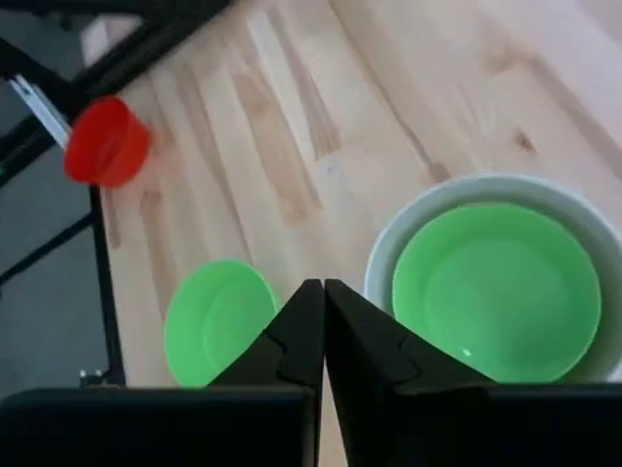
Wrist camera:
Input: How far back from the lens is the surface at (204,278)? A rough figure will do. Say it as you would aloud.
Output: Three hundred ninety millimetres.
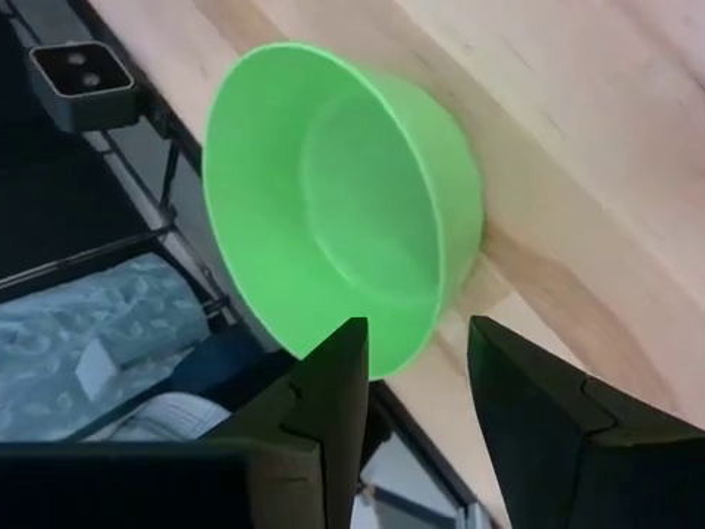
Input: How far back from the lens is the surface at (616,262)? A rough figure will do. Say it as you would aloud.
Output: One hundred forty-three millimetres.
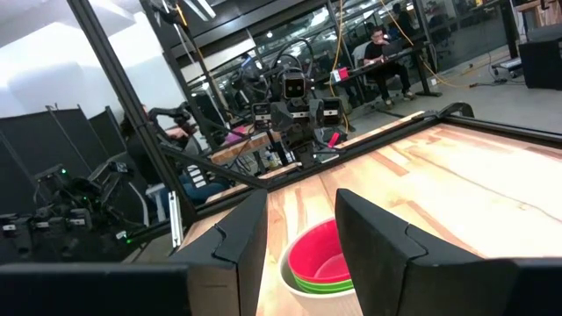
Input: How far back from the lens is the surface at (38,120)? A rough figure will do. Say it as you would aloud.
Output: Two thousand four hundred eighty-two millimetres.
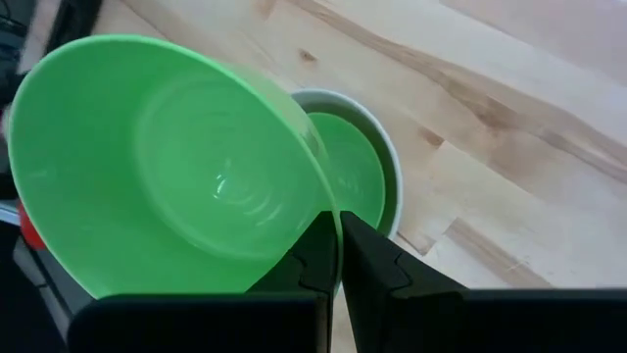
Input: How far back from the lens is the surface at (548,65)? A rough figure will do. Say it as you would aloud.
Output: Two hundred twenty-four millimetres.
